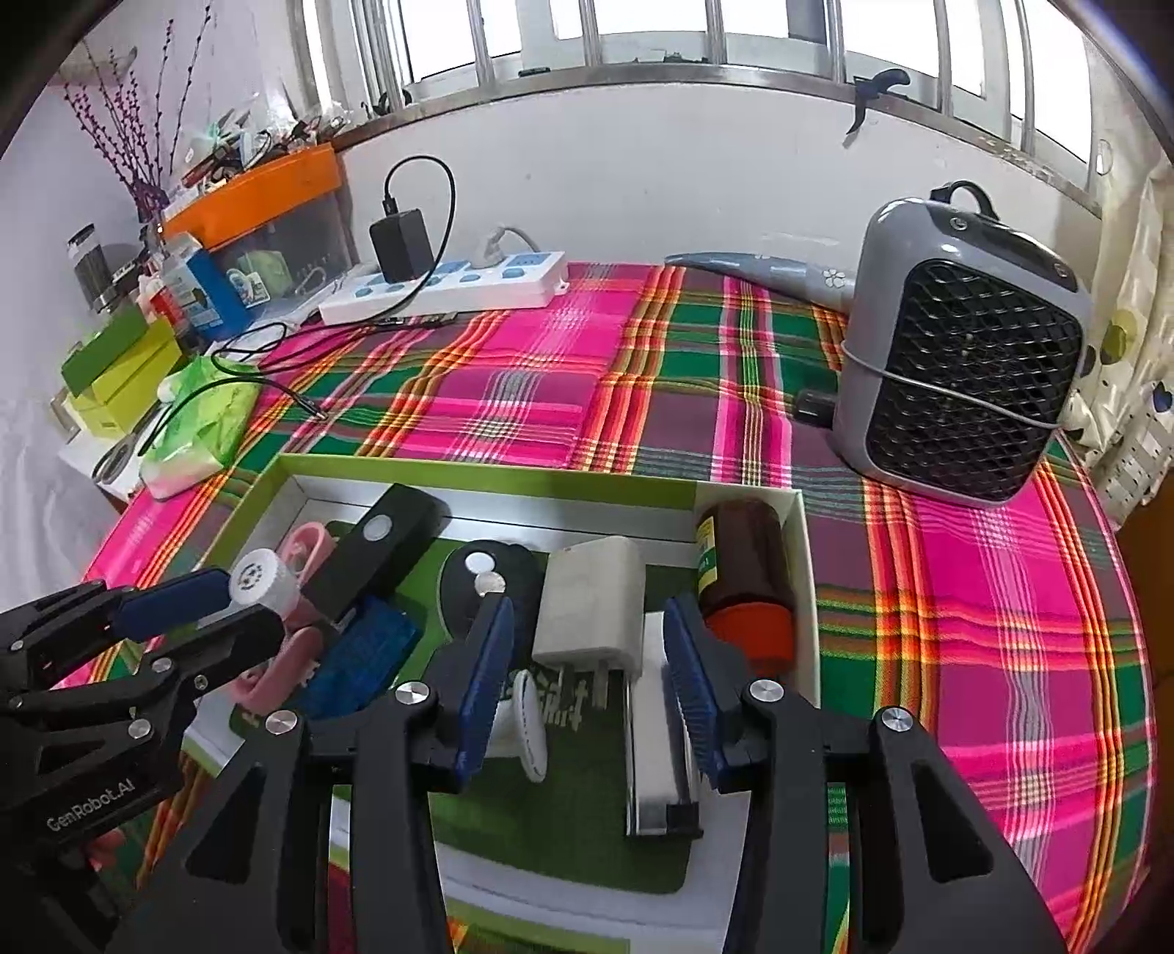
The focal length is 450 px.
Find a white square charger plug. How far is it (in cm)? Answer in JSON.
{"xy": [591, 601], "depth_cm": 13.5}
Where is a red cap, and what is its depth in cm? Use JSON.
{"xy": [751, 638], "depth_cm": 11.8}
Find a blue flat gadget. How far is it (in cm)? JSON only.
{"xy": [360, 652], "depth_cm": 13.9}
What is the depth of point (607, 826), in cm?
10.8
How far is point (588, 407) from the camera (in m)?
0.23
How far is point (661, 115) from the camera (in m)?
0.36
